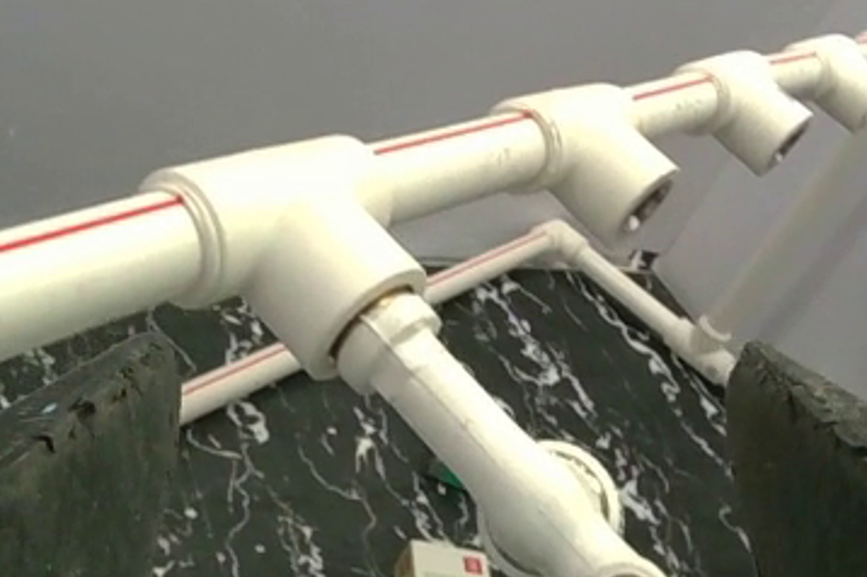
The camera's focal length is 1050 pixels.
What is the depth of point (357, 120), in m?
0.88
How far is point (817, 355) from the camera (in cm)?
101.9
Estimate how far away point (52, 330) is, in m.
0.21
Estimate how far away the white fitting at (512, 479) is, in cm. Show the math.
Physical span ≈ 1.9 cm
Edge pixels: (480, 508), (543, 452)
Span in pixels = √((543 − 480)² + (508 − 452)²) = 84 px
Depth = focal length × physical span ÷ span in pixels = 1050 × 1.9 ÷ 84 = 23.8 cm
